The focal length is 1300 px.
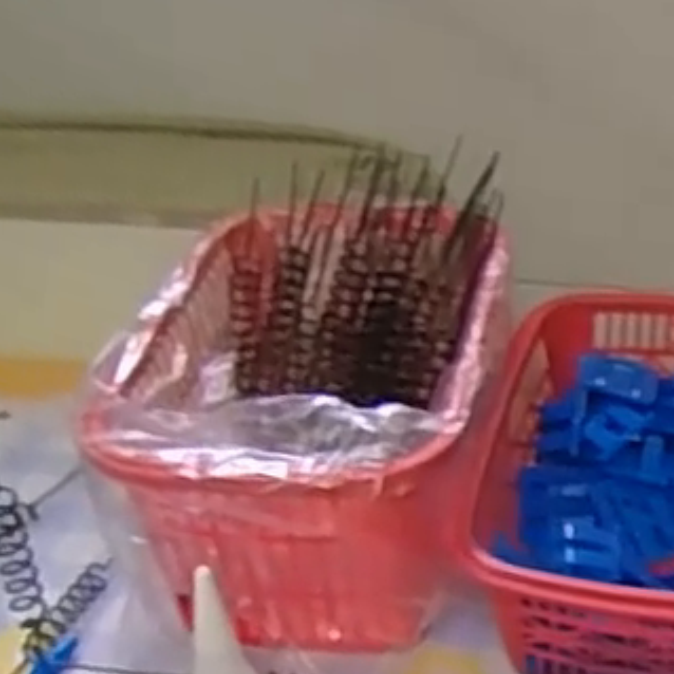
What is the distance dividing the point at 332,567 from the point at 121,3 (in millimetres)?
481

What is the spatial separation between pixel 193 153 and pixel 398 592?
48.1cm

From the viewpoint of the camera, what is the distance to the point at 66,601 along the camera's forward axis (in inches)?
22.88

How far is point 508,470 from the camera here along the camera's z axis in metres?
0.56

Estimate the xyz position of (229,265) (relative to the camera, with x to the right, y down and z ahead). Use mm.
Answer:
(-52, -34, 646)

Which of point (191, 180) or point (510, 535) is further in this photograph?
point (191, 180)

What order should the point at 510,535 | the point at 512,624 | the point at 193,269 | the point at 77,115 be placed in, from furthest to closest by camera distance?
the point at 77,115, the point at 193,269, the point at 510,535, the point at 512,624

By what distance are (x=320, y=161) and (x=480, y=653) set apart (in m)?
0.27

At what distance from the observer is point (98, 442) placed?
50.8 cm

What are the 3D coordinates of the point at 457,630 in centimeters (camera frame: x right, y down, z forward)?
(5.1, 12.5, 54.6)

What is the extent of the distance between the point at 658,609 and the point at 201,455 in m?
0.18

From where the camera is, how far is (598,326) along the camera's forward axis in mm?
635

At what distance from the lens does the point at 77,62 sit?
88.2 cm

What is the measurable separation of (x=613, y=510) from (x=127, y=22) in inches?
18.89

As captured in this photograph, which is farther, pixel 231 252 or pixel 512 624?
pixel 231 252

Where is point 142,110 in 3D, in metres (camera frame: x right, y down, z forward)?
(-0.128, -0.148, 0.893)

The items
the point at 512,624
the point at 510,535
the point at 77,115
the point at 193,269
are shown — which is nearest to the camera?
the point at 512,624

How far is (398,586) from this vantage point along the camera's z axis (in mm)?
509

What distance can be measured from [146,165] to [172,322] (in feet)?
1.15

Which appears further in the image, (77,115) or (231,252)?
(77,115)

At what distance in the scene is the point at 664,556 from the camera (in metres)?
0.57

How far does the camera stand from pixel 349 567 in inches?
19.98

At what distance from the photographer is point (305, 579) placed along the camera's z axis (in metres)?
0.52
